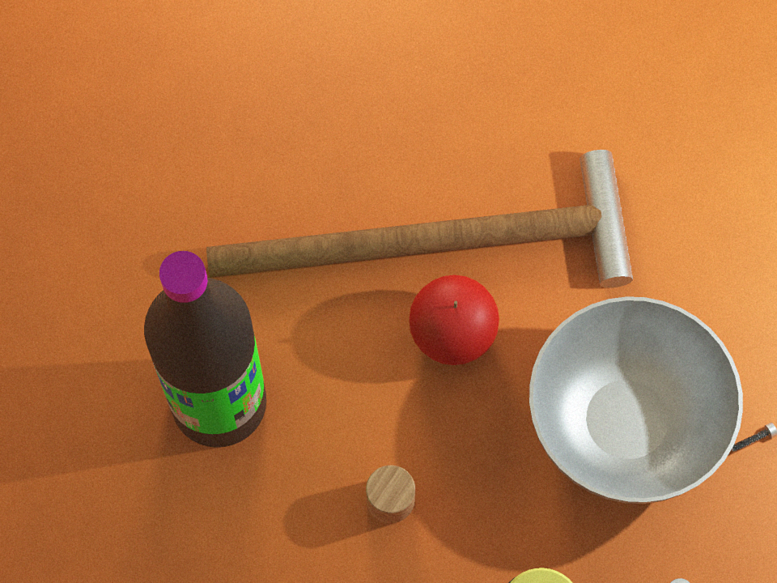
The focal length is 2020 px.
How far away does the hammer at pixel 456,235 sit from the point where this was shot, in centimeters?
162 cm.
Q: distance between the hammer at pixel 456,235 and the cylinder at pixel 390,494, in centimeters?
22 cm.
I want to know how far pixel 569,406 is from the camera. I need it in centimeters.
159 cm.
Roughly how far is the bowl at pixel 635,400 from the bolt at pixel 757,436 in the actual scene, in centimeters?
10 cm.
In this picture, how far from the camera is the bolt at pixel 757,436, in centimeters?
158 cm.
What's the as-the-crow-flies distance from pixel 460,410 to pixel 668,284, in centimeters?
20 cm.
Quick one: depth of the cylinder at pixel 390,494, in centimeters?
154 cm.
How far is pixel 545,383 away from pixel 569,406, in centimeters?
3 cm.
